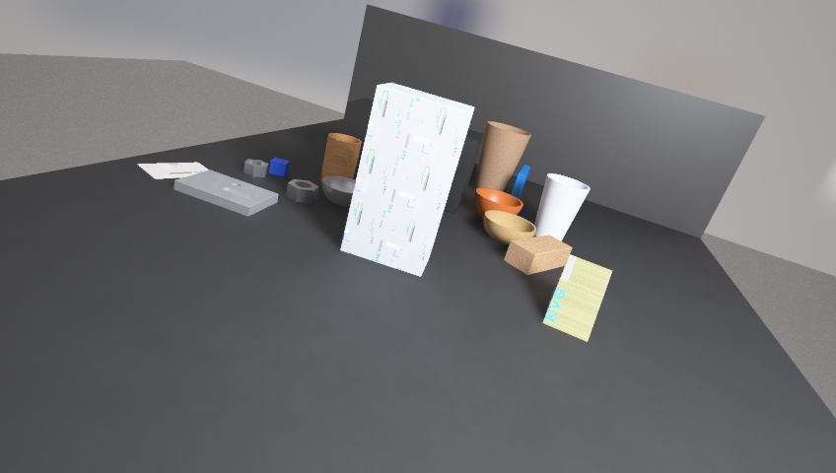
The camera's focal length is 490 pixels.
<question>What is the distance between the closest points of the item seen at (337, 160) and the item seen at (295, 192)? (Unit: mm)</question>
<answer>Roughly 60 millimeters</answer>
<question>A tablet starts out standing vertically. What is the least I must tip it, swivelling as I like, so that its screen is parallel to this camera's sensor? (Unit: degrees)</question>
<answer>Roughly 22 degrees</answer>
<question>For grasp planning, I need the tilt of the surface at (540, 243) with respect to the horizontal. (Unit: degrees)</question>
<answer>Roughly 0 degrees</answer>
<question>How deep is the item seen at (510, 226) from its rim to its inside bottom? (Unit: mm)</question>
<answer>Roughly 30 millimeters</answer>
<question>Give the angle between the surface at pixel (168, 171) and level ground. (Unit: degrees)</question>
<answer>Roughly 0 degrees</answer>
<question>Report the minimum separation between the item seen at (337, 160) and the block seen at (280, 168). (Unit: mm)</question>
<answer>Roughly 52 millimeters</answer>
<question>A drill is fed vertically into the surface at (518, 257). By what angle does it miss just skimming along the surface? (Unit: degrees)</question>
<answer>Roughly 0 degrees</answer>
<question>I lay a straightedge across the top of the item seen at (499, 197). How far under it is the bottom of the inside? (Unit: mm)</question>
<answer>Roughly 39 millimeters</answer>
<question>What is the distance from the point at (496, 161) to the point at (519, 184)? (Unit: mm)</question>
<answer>Roughly 65 millimeters</answer>
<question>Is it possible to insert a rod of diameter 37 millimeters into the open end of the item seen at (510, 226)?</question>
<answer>Yes</answer>
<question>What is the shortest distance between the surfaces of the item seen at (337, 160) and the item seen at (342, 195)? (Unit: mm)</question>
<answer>Roughly 11 millimeters</answer>
